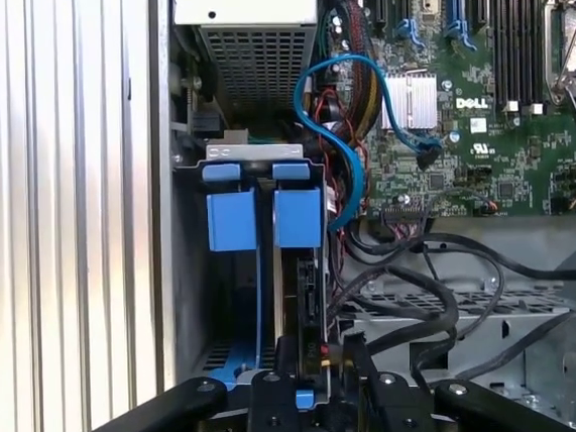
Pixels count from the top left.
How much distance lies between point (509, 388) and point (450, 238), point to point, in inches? I get 5.0 in.
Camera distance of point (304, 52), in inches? Depth: 8.0 in.
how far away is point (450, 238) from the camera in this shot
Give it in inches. About 13.0 in.
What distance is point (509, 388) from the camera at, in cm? About 23.8 cm.
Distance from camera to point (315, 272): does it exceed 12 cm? yes
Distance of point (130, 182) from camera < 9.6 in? no
